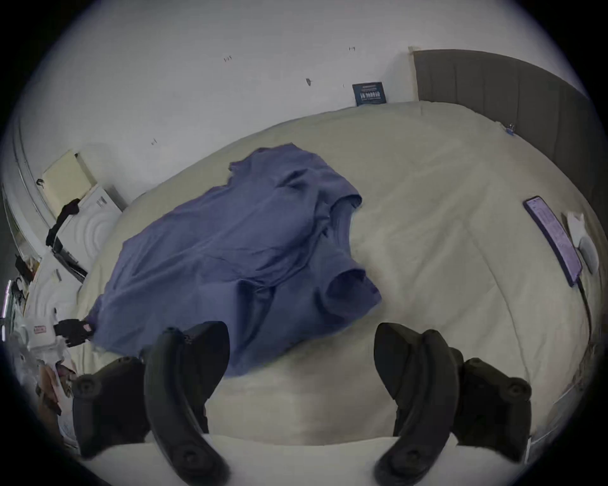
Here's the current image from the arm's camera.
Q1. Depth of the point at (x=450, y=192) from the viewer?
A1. 187 mm

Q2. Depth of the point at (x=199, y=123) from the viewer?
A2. 740 mm

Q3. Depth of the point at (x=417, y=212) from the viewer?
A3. 184 mm

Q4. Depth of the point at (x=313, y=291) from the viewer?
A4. 151 mm

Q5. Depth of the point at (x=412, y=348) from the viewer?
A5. 60 mm

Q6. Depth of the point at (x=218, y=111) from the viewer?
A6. 717 mm

